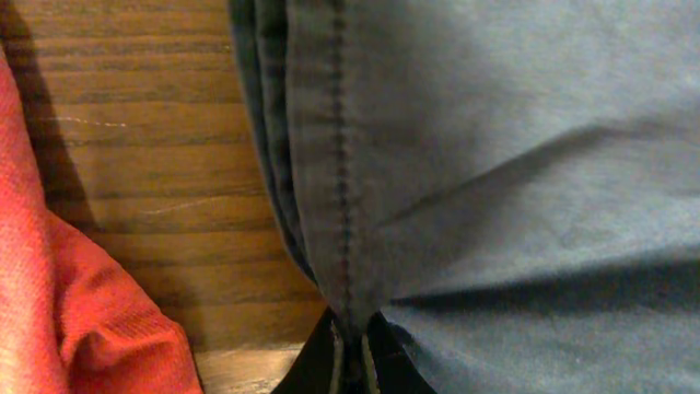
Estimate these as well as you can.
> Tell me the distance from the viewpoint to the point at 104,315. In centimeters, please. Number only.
7
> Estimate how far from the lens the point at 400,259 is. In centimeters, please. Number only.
10
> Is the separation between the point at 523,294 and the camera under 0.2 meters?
yes
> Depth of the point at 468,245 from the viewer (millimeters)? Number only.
105
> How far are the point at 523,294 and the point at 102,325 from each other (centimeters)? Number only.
11
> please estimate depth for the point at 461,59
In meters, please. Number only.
0.09
